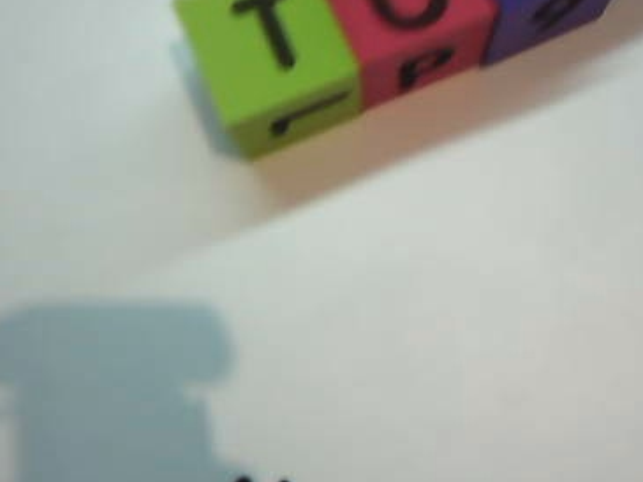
**Question:** Any idea how far pixel (571, 36) is from pixel (120, 127)?
[1] 0.115 meters
[2] 0.291 meters
[3] 0.183 meters
**Answer:** [3] 0.183 meters

**Question:** Any idea how far pixel (191, 234) is from pixel (23, 124)?
[1] 0.127 meters
[2] 0.035 meters
[3] 0.054 meters
[4] 0.083 meters
**Answer:** [4] 0.083 meters

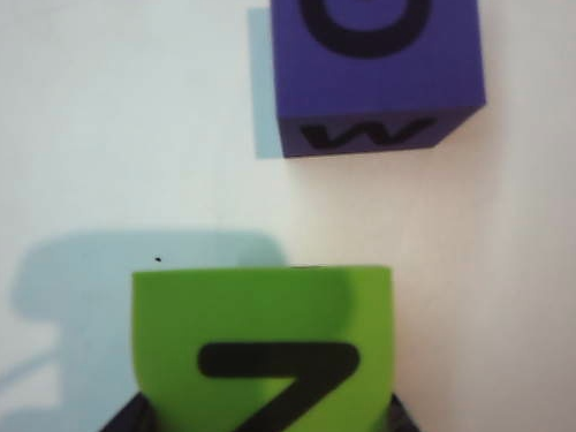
**Question:** Any idea how far pixel (418, 137) is from pixel (188, 97)?
[1] 0.017 meters
[2] 0.077 meters
[3] 0.037 meters
**Answer:** [2] 0.077 meters

**Question:** Any idea how far pixel (544, 44) is from pixel (529, 401)?
[1] 0.254 meters
[2] 0.118 meters
**Answer:** [2] 0.118 meters

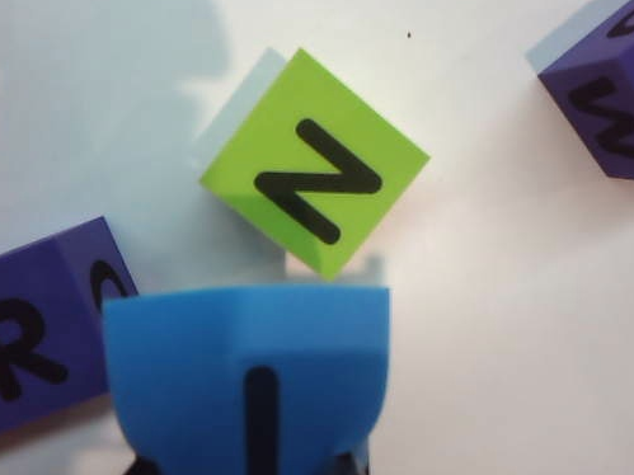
**Question:** Any idea how far pixel (433, 170) is from pixel (81, 386)?
[1] 0.084 meters
[2] 0.146 meters
**Answer:** [2] 0.146 meters

**Question:** Any idea how far pixel (488, 448) is from pixel (348, 125)?
[1] 0.160 meters
[2] 0.290 meters
**Answer:** [1] 0.160 meters

